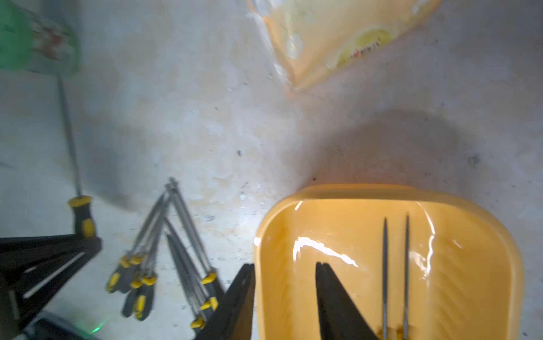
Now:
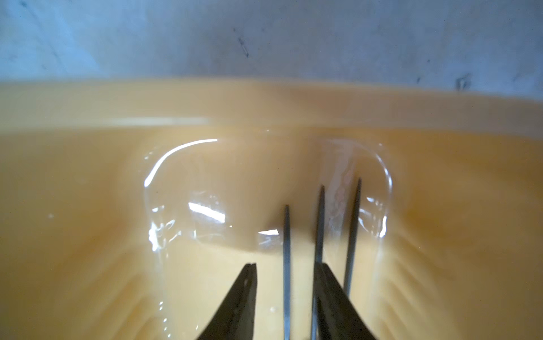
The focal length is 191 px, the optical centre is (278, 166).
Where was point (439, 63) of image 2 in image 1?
[452, 151]
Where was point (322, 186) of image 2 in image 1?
[386, 218]
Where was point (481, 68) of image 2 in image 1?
[486, 151]
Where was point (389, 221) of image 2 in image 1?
[434, 245]
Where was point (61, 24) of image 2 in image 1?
[272, 150]
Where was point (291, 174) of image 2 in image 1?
[365, 210]
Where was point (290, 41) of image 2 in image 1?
[362, 147]
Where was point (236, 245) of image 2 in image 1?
[334, 247]
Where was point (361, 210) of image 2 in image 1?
[412, 234]
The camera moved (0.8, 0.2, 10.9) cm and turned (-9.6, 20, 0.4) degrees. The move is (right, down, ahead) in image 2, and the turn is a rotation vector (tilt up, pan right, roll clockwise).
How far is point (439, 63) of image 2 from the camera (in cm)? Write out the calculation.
In image 1: (452, 151)
Lens distortion: small, but non-square pixels can throw off triangulation
Depth by eye ≈ 9.1 cm
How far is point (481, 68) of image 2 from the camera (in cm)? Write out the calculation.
In image 1: (486, 151)
Lens distortion: small, but non-square pixels can throw off triangulation
Depth by eye ≈ 9.4 cm
